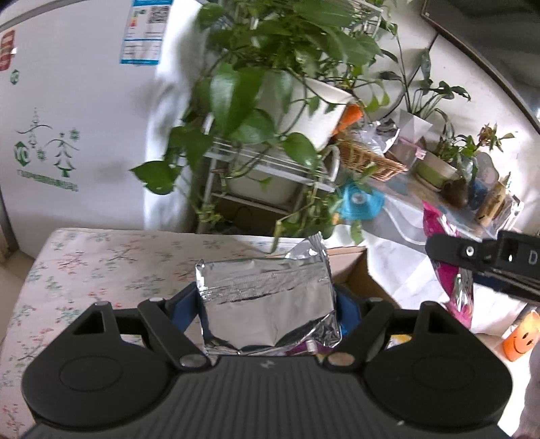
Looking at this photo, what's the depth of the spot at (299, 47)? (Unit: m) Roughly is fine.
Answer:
Estimated at 0.25 meters.
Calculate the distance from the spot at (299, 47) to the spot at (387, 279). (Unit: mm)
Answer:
It's about 585 millimeters.
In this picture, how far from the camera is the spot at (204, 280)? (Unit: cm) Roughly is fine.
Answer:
13 centimeters.
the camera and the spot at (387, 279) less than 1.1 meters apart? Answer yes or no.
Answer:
yes
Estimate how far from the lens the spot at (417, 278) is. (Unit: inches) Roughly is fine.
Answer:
Roughly 24 inches.
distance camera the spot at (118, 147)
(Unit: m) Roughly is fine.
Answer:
Roughly 0.32 meters from the viewpoint.
